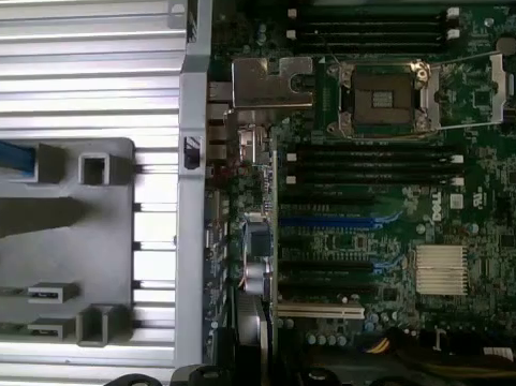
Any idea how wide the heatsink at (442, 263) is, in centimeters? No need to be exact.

5

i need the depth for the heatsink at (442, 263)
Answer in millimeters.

379

